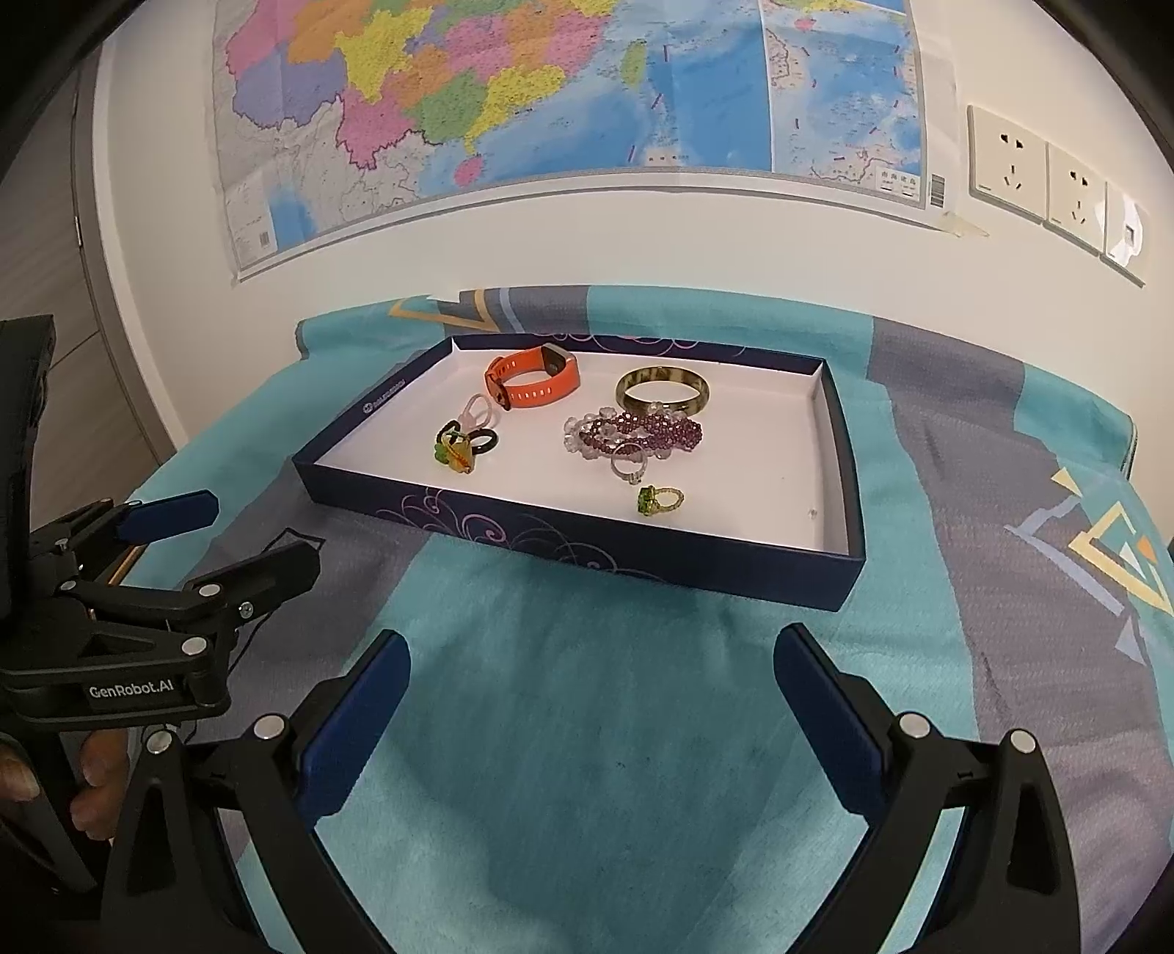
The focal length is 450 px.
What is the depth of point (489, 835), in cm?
11.0
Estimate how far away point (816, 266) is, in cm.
30.0
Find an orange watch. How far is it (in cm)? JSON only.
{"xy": [548, 359], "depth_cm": 31.8}
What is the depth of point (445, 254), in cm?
40.3
